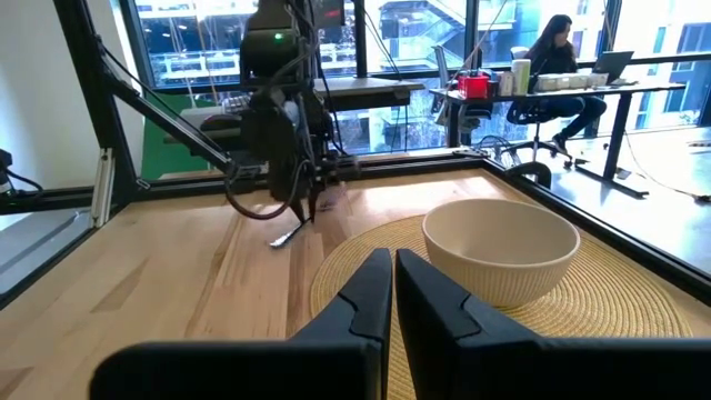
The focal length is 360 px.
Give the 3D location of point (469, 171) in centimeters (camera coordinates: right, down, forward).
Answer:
(22.6, -6.2, 75.7)

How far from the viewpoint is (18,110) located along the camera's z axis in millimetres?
2789

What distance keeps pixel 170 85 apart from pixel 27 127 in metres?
1.11

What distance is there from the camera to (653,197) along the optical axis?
2.83m

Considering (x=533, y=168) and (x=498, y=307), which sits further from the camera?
(x=533, y=168)

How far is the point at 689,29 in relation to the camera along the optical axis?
343.1 centimetres

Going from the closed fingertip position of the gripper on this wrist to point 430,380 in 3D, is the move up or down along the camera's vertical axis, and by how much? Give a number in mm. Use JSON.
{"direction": "down", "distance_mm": 17}

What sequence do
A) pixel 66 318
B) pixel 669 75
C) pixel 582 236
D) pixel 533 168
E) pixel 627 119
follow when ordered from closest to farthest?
1. pixel 66 318
2. pixel 582 236
3. pixel 533 168
4. pixel 627 119
5. pixel 669 75

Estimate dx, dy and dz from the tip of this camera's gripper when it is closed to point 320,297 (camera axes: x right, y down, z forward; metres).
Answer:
(-0.055, 0.085, 0.280)

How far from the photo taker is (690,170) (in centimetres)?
311.1

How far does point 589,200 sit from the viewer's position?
2.83 meters

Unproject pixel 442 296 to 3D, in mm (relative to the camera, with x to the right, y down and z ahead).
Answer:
(17, 19, 73)

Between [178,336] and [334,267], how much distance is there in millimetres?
181

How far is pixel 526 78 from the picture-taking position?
89.83 inches

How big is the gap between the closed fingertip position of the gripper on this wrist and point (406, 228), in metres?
0.42

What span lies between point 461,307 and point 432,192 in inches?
23.70

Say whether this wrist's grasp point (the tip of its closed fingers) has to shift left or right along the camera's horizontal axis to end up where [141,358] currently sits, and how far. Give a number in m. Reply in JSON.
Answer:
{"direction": "left", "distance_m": 0.032}

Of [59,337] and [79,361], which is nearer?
[79,361]

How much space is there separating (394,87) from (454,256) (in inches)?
34.88

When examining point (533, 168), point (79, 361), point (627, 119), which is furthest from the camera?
point (627, 119)

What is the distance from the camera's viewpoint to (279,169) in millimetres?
432

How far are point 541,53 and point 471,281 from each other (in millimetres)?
3208

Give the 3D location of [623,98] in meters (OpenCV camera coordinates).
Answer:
(1.992, -0.781, 2.715)

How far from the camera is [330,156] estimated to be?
0.74 metres

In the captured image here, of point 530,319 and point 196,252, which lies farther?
point 196,252

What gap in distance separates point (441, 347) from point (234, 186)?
2.310ft

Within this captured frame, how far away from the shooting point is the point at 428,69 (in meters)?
3.37
